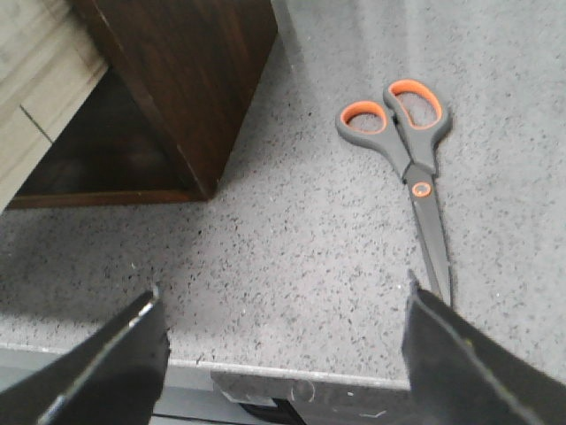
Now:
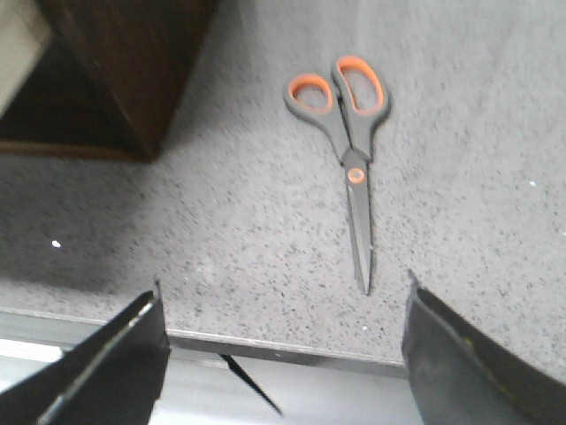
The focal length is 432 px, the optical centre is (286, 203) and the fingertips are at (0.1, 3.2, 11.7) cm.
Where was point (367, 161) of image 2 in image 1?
[433, 175]
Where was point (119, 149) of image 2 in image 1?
[178, 189]
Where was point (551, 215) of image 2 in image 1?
out of view
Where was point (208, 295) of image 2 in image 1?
[267, 326]
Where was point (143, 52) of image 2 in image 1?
[196, 94]
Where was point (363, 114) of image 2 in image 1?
[422, 129]
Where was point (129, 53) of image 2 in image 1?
[183, 93]
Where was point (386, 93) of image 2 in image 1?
[446, 109]
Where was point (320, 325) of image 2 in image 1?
[397, 353]
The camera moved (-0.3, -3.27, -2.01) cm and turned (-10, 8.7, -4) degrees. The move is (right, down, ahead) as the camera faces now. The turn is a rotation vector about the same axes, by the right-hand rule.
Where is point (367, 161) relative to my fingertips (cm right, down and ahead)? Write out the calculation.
Match in image 1: (433, 175)
Lens distortion: small
Corrected for the turn = (433, 175) rotated by (10, -8.7, 4) degrees = (370, 108)
Parallax in y = 108 - 161 = -53 px
Pixels from centre = 108 - 203 = -95 px
Depth = (focal length · move down - pixels from centre · move ahead) / parallax = (432 · (-3.27) - (-95) · (-2.01)) / (-53) = (-1412.64 - 190.95) / (-53) = -1603.59 / (-53) = 30.3 cm
Right of the camera = (x - centre x) · depth / focal length = (367 - 286) · 30.3 / 432 = 5.7 cm
Down from the camera = (y - centre y) · depth / focal length = (161 - 203) · 30.3 / 432 = -2.9 cm
Offset = (right, down, depth) - fingertips = (5.7, -2.9, 30.3) - (0.1, 3.2, 11.7) = (5.6, -6.1, 18.6) cm
Between the fingers? no
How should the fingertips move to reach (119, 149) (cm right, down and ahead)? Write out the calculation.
Match in image 1: (178, 189)
Lens distortion: small
Corrected for the turn = (178, 189) rotated by (10, -8.7, 4) degrees = (105, 99)
Parallax in y = 99 - 149 = -50 px
Pixels from centre = 99 - 203 = -104 px
Depth = (focal length · move down - pixels from centre · move ahead) / parallax = (432 · (-3.27) - (-104) · (-2.01)) / (-50) = (-1412.64 - 209.04) / (-50) = -1621.68 / (-50) = 32.4 cm
Right of the camera = (x - centre x) · depth / focal length = (119 - 286) · 32.4 / 432 = -12.5 cm
Down from the camera = (y - centre y) · depth / focal length = (149 - 203) · 32.4 / 432 = -4.0 cm
Offset = (right, down, depth) - fingertips = (-12.5, -4.0, 32.4) - (0.1, 3.2, 11.7) = (-12.6, -7.2, 20.7) cm
Between the fingers? no
